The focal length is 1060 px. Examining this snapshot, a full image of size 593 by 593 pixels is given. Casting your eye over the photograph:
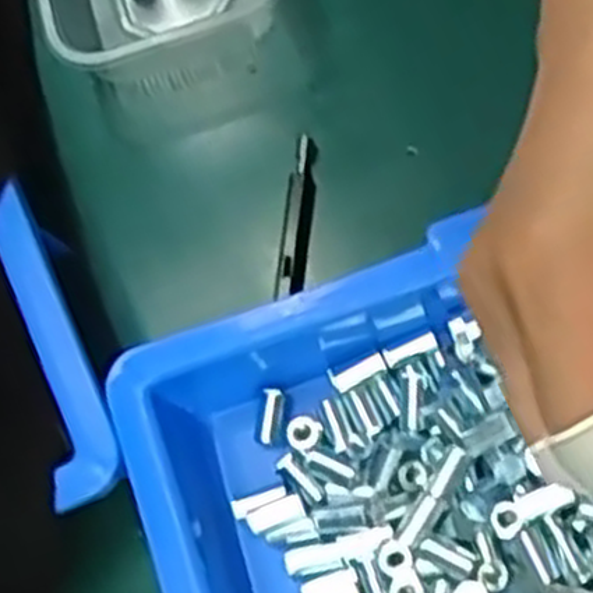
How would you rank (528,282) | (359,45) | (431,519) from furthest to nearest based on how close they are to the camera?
(359,45) → (431,519) → (528,282)

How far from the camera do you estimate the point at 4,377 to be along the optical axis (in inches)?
12.81

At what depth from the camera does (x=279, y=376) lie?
0.34 metres

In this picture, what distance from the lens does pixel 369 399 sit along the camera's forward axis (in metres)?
0.34

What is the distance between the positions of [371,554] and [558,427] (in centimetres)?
11.8

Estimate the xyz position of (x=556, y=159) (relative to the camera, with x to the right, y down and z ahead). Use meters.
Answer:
(0.056, -0.030, 0.224)

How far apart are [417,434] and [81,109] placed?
7.01 inches

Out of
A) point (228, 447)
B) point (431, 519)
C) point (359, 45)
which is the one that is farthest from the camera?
point (359, 45)

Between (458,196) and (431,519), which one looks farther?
(458,196)

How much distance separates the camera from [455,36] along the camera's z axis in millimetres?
387

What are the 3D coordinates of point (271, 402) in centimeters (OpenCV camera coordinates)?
(-0.7, 3.3, 33.6)

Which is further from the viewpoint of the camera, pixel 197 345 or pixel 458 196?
pixel 458 196

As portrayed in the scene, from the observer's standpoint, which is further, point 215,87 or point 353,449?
point 215,87

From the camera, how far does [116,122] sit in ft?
1.32

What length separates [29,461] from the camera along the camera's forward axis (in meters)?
0.33

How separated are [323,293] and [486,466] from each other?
2.82 inches

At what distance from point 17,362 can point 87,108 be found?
0.11 m

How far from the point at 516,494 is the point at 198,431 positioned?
3.96 inches

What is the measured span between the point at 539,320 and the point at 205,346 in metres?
0.13

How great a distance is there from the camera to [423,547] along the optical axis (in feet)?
1.01

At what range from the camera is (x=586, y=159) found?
22.0 centimetres

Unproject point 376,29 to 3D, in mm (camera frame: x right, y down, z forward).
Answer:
(29, -97, 386)

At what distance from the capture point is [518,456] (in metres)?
0.31
